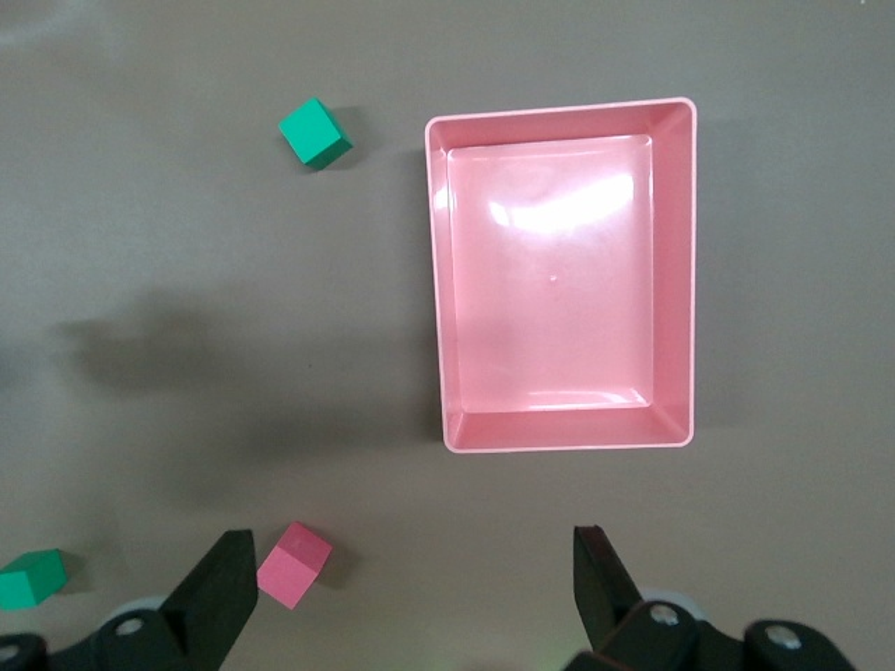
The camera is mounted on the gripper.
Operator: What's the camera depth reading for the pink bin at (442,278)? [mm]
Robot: 550 mm
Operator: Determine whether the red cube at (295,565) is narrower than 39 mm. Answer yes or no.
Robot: no
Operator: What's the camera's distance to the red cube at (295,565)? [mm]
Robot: 623 mm
